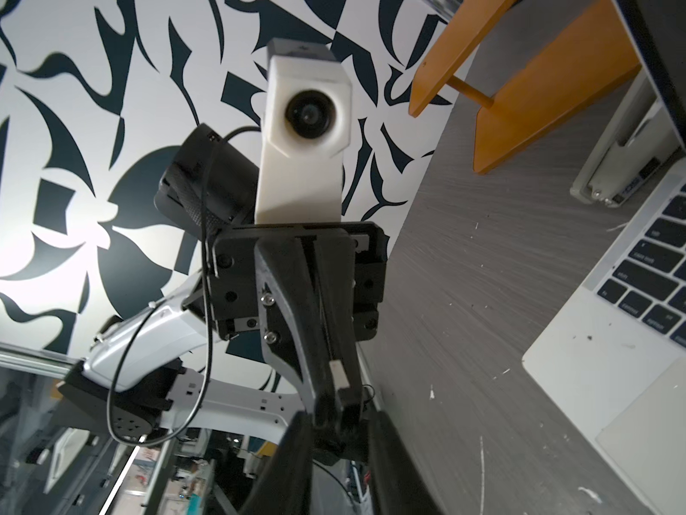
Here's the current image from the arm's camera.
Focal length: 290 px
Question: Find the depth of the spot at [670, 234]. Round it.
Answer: 22 cm

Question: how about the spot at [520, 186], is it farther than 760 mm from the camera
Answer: no

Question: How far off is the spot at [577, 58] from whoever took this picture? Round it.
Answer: 35 cm

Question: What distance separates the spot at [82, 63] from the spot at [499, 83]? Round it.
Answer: 75 cm

